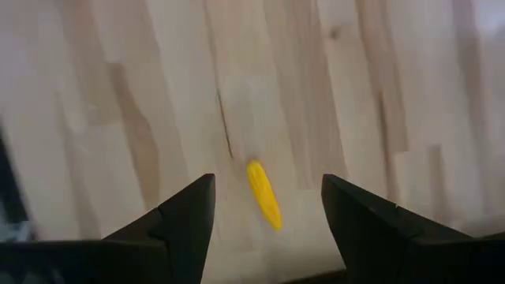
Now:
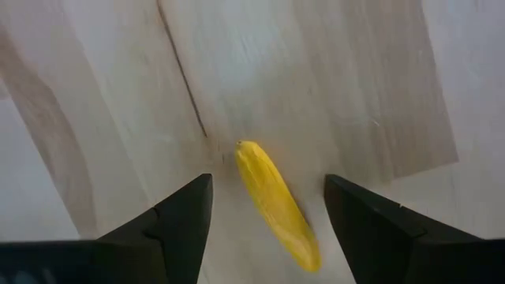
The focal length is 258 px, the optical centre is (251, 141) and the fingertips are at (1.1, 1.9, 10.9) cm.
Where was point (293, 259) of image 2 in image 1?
[269, 224]
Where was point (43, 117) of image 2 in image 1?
[140, 137]
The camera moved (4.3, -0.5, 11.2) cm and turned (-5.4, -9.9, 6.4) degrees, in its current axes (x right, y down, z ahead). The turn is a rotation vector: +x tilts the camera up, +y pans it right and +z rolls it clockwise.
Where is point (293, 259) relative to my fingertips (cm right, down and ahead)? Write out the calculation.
Same point in image 1: (269, 224)
Lens distortion: small
Corrected for the turn = (269, 224) rotated by (5.4, 9.9, -6.4) degrees = (322, 195)
Shift in y = 195 − 259 = -64 px
Pixels from centre = 195 − 141 = 54 px
Depth = (focal length × move down − pixels from centre × move ahead) ÷ shift = (258 × (-0.5) − 54 × 11.2) ÷ (-64) = (-129 − 604.8) ÷ (-64) = -733.8 ÷ (-64) = 11.5 cm
Right of the camera = (x − centre x) × depth ÷ focal length = (293 − 251) × 11.5 ÷ 258 = 1.9 cm
Down from the camera = (y − centre y) × depth ÷ focal length = (259 − 141) × 11.5 ÷ 258 = 5.3 cm
From the fingertips = (right, down, depth) − fingertips = (1.9, 5.3, 11.5) − (1.1, 1.9, 10.9) = (0.8, 3.4, 0.6) cm
Would the fingertips close on that exact spot? no
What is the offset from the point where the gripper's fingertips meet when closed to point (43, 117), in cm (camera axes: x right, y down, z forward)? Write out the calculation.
Same point in image 1: (140, 137)
Lens distortion: small
Corrected for the turn = (140, 137) rotated by (5.4, 9.9, -6.4) degrees = (188, 123)
Shift in x = 188 − 43 = 145 px
Pixels from centre = 188 − 251 = -63 px
Depth = (focal length × move right − pixels from centre × move ahead) ÷ shift = (258 × 4.3 − (-63) × 11.2) ÷ 145 = (1109.4 − (-705.6)) ÷ 145 = 1815 ÷ 145 = 12.5 cm
Right of the camera = (x − centre x) × depth ÷ focal length = (43 − 251) × 12.5 ÷ 258 = -10.1 cm
Down from the camera = (y − centre y) × depth ÷ focal length = (117 − 141) × 12.5 ÷ 258 = -1.2 cm
From the fingertips = (right, down, depth) − fingertips = (-10.1, -1.2, 12.5) − (1.1, 1.9, 10.9) = (-11.2, -3.1, 1.6) cm
Would the fingertips close on that exact spot? no
